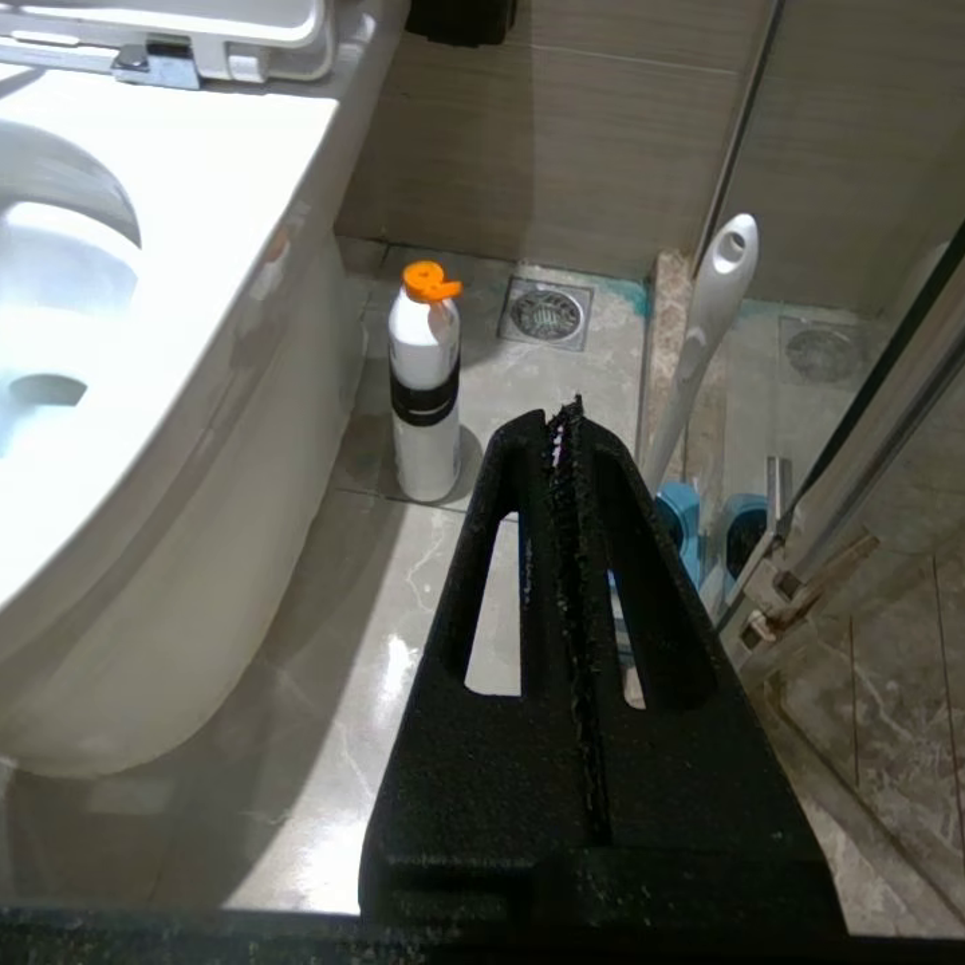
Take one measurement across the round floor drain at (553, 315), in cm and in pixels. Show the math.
Actual size ≈ 7.6 cm
Edge pixels: (511, 315), (581, 315)
Size in the image = 581 - 511 = 70 px
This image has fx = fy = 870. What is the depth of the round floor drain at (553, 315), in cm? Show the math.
Depth = focal length × actual size / size in the image = 870 × 7.6 / 70 = 94.5 cm
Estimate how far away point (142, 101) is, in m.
0.51
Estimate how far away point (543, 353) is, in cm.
91.5
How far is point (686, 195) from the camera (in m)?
0.86
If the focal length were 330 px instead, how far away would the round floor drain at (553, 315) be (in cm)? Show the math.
Depth = focal length × actual size / size in the image = 330 × 7.6 / 70 = 35.8 cm
